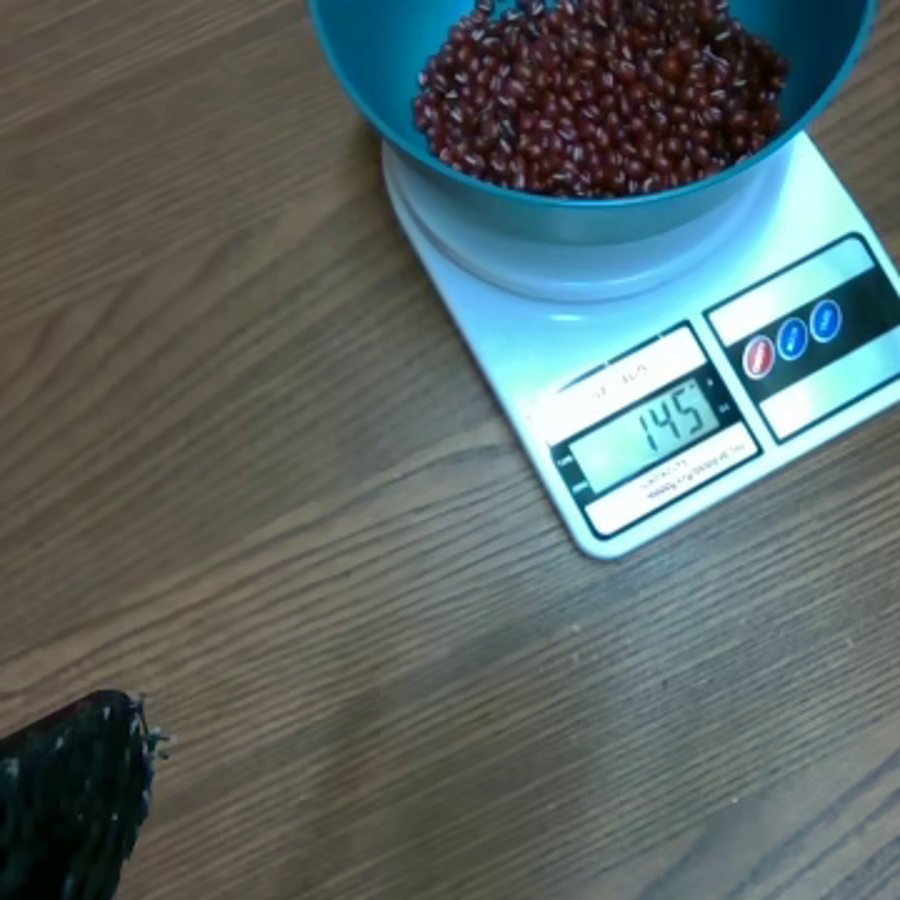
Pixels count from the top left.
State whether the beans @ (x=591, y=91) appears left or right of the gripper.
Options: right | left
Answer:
right
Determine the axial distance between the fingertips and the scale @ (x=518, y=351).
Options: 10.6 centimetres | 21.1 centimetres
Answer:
21.1 centimetres
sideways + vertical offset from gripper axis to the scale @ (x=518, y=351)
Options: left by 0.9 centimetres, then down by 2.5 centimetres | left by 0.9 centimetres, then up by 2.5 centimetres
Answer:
left by 0.9 centimetres, then down by 2.5 centimetres
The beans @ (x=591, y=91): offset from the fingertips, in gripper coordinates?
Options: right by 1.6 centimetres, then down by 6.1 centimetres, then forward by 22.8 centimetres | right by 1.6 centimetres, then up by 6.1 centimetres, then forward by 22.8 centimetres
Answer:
right by 1.6 centimetres, then up by 6.1 centimetres, then forward by 22.8 centimetres
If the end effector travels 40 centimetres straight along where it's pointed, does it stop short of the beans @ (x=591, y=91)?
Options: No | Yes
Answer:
No
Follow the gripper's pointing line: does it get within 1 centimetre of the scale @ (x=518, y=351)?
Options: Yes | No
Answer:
No
